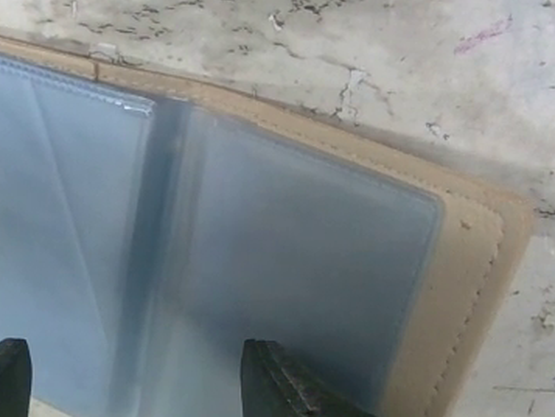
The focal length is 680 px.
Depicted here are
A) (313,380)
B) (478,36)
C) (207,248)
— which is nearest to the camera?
(313,380)

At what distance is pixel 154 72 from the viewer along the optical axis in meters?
0.159

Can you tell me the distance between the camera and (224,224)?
0.522ft

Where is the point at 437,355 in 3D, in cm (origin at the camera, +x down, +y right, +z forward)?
(3.2, 3.4, 15.1)

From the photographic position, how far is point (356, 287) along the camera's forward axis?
151 millimetres

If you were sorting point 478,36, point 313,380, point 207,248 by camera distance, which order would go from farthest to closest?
1. point 207,248
2. point 478,36
3. point 313,380

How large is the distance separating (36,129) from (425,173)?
3.56 inches

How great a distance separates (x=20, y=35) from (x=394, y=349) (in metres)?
0.117

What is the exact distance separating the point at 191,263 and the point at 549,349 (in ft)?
0.272

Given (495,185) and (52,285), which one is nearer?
(495,185)

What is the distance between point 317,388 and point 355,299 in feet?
0.144

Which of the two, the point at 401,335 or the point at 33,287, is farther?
the point at 33,287

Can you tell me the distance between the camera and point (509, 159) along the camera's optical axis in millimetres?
148

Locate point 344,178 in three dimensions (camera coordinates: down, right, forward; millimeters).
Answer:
(-6, 13, 147)

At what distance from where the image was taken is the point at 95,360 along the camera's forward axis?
0.175 metres

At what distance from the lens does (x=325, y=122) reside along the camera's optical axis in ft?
0.504

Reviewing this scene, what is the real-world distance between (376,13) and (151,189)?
62mm

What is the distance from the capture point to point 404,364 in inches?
6.04

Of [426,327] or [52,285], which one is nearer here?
[426,327]

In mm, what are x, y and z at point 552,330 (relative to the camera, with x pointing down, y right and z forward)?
(27, 59, 156)

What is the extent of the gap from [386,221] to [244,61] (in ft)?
0.154

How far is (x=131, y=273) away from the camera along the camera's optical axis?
0.166 meters

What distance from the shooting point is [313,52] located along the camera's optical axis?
5.89 inches
